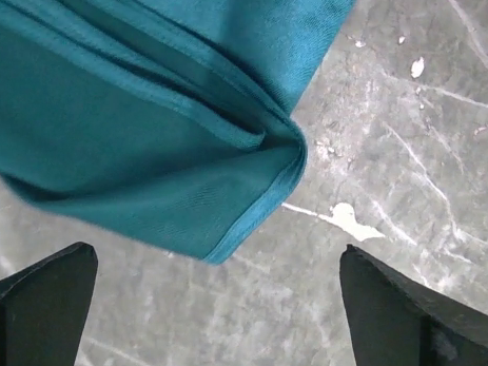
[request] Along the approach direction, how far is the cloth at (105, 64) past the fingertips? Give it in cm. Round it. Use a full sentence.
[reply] The forward distance from the fingertips along the approach axis to the cloth at (105, 64) is 8 centimetres.
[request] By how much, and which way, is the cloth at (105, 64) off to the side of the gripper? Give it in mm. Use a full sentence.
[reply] To be in line with the cloth at (105, 64), the fingertips should slide 48 millimetres left.
